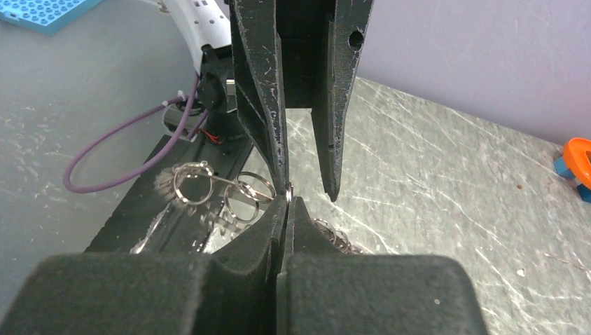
Question: In this picture, how far from the camera is the surface at <318, 47>? Round it. Answer in a sentence.
Answer: Along the camera's viewing axis, the surface at <318, 47> is 17 cm out.

Question: From the camera's point of view, is the surface at <153, 179> or the surface at <24, 52> farther away? Answer in a sentence.
Answer: Comparing how far the surface at <24, 52> and the surface at <153, 179> are from the camera, the farther is the surface at <24, 52>.

Question: Does the surface at <440, 48> lie beyond 37 cm of the camera?
Answer: yes

Question: whether the surface at <282, 230> is farther from the viewer than the surface at <408, 246>
Answer: no

